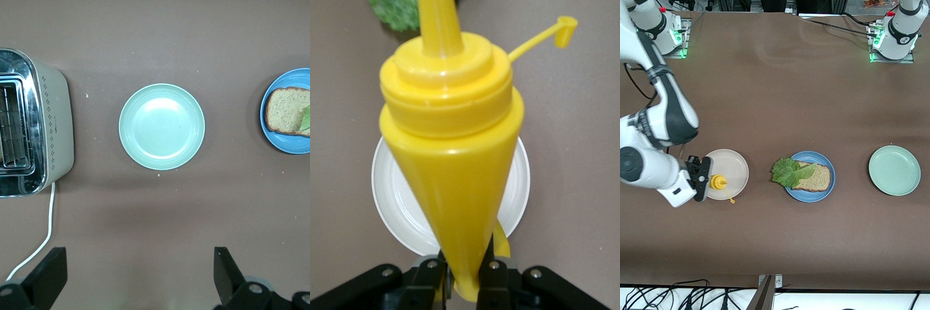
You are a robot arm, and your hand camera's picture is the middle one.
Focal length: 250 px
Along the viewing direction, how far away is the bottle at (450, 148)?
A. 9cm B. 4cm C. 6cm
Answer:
C. 6cm
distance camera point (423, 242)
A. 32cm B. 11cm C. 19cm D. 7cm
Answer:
A. 32cm
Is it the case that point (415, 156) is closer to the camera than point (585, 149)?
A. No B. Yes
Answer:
B. Yes
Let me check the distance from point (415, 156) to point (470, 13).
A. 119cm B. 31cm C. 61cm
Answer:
B. 31cm
